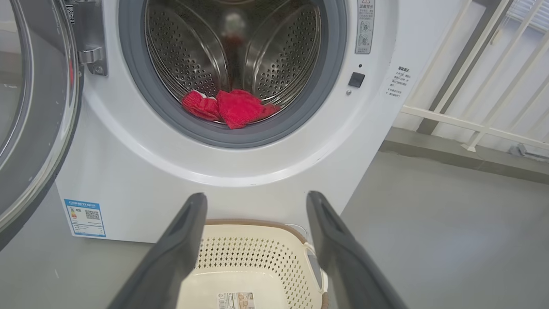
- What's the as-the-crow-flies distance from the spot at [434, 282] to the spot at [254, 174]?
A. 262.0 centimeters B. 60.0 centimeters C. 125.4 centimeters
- B. 60.0 centimeters
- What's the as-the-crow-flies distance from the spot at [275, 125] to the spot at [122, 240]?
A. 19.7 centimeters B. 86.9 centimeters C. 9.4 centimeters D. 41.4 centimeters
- D. 41.4 centimeters
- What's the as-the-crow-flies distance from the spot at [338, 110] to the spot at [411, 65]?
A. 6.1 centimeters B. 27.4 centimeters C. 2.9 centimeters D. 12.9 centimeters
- D. 12.9 centimeters
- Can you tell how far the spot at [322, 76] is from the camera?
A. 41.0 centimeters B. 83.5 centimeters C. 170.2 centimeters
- A. 41.0 centimeters
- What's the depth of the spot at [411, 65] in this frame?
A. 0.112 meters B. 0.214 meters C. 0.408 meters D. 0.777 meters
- C. 0.408 meters
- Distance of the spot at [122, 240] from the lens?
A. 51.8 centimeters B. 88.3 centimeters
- A. 51.8 centimeters
